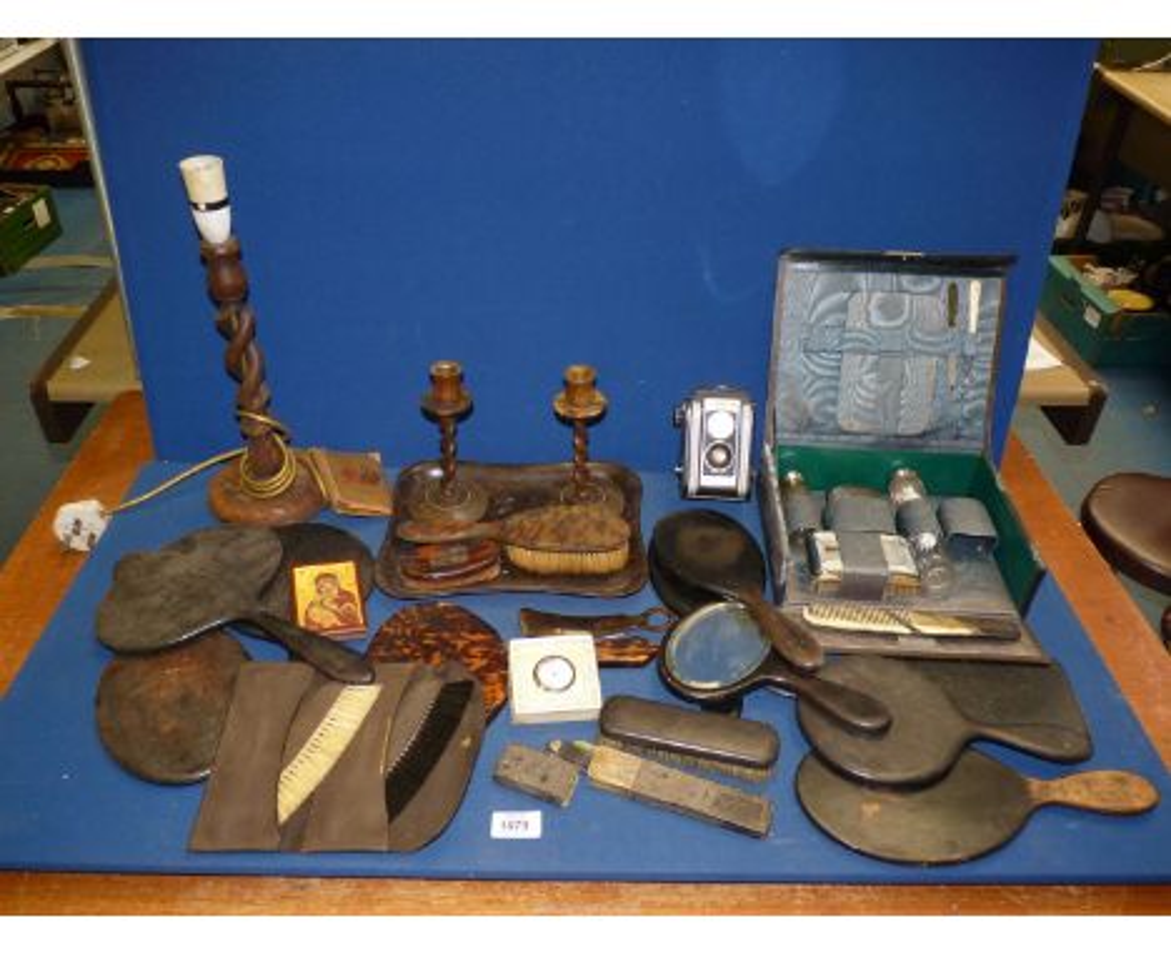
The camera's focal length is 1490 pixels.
I'm curious how wide the black comb at (426, 747) is. Use m. roughly 0.03 m
How wide should I open the fingers to get around the hairbrush at (544, 539)? Use m. roughly 0.08 m
Does the black vanity case at (889, 416) fit in 0.1 m of space side to side? no
Actual length of the hairbrush at (544, 539), please. Use m. roughly 0.26 m
